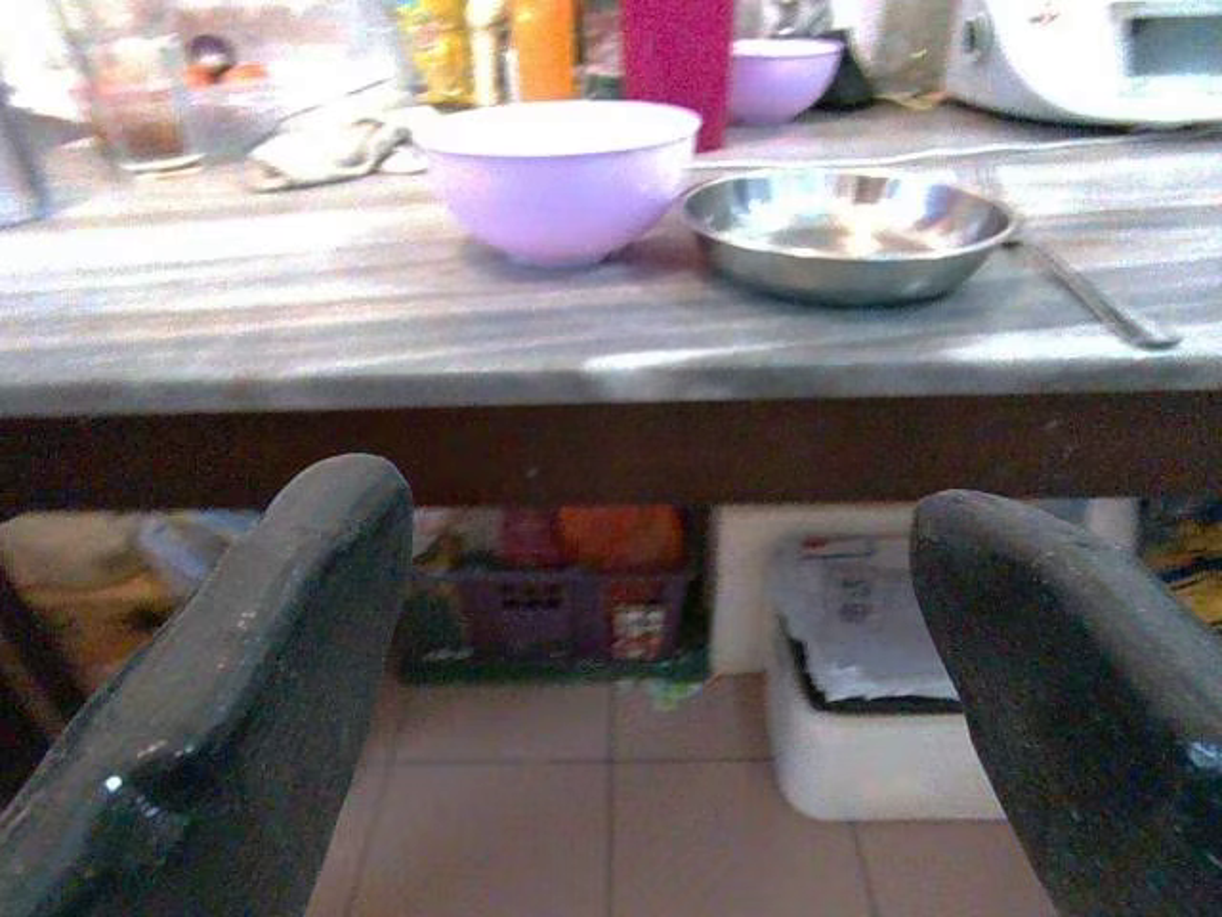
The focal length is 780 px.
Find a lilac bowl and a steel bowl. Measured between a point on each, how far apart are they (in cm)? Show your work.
Lilac bowl: at (554, 182), depth ≈ 34.3 cm
Steel bowl: at (799, 234), depth ≈ 40.6 cm
Difference in the image plane ≈ 12.3 cm
Depth difference = 40.6 - 34.3 = 6.3 cm
Straight-line distance = sqrt(difference in the image plane^2 + depth difference^2) = sqrt(12.3^2 + 6.3^2) = 13.8 cm
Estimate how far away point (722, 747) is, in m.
0.981
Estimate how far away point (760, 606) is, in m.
0.995
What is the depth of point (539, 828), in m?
0.901
